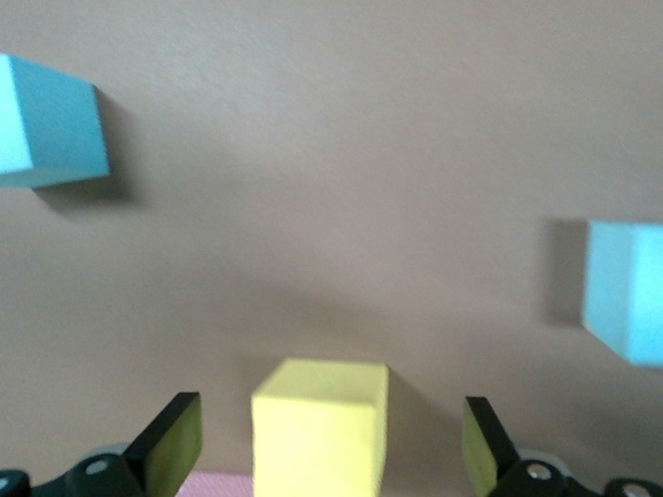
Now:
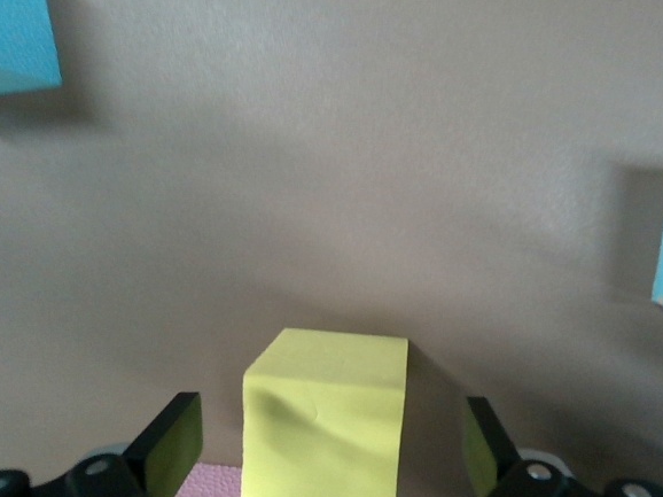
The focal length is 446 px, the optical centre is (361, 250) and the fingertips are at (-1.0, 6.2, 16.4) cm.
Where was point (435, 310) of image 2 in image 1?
[407, 340]
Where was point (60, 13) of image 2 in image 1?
[108, 121]
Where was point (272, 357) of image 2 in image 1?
[275, 382]
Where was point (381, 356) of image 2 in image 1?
[364, 379]
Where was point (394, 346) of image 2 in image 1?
[374, 371]
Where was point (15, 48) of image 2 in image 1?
[73, 150]
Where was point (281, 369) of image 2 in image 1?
[282, 392]
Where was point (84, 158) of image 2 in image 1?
[126, 229]
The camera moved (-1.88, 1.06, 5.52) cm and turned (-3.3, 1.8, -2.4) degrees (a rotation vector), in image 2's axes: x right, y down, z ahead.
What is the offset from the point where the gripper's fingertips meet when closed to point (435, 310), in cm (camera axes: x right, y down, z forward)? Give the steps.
In image 1: (407, 340)
Lens distortion: small
Corrected for the turn = (407, 340) rotated by (3.3, -1.8, 2.4) degrees = (389, 315)
Disparity in x = 389 − 435 = -46 px
Pixels from centre = 389 − 361 = 28 px
Depth = (focal length × move right − pixels from centre × move ahead) / disparity = (446 × (-1.88) − 28 × 5.52) / (-46) = (-838.48 − 154.56) / (-46) = -993.04 / (-46) = 21.6 cm
Right of the camera = (x − centre x) × depth / focal length = (435 − 361) × 21.6 / 446 = 3.6 cm
Down from the camera = (y − centre y) × depth / focal length = (310 − 250) × 21.6 / 446 = 2.9 cm
Offset = (right, down, depth) − fingertips = (3.6, 2.9, 21.6) − (-1.0, 6.2, 16.4) = (4.6, -3.3, 5.2) cm
Would the fingertips close on that exact spot? no
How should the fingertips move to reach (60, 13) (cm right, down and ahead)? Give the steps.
In image 1: (108, 121)
Lens distortion: small
Corrected for the turn = (108, 121) rotated by (3.3, -1.8, 2.4) degrees = (90, 79)
Disparity in y = 79 − 13 = 66 px
Pixels from centre = 79 − 250 = -171 px
Depth = (focal length × move down − pixels from centre × move ahead) / disparity = (446 × 1.06 − (-171) × 5.52) / 66 = (472.76 − (-943.92)) / 66 = 1416.68 / 66 = 21.5 cm
Right of the camera ≈ -14.7 cm
Down from the camera ≈ -11.6 cm
Offset = (right, down, depth) − fingertips = (-14.7, -11.6, 21.5) − (-1.0, 6.2, 16.4) = (-13.7, -17.8, 5.1) cm
Would the fingertips close on that exact spot? no
